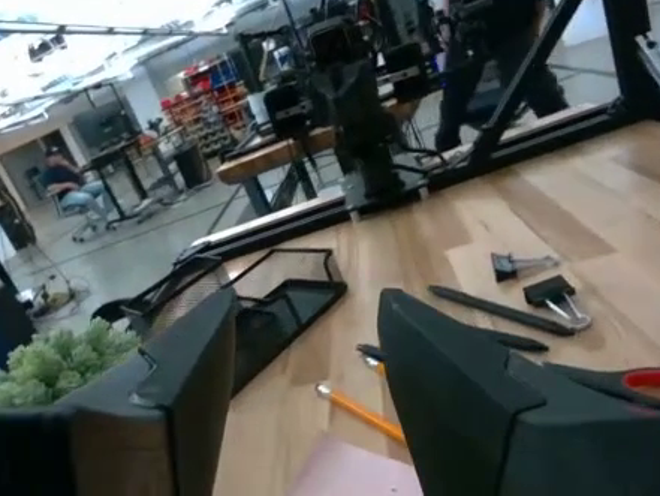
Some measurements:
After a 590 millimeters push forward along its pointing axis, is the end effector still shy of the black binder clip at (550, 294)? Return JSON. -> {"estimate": false}
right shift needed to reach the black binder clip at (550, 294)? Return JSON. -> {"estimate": true}
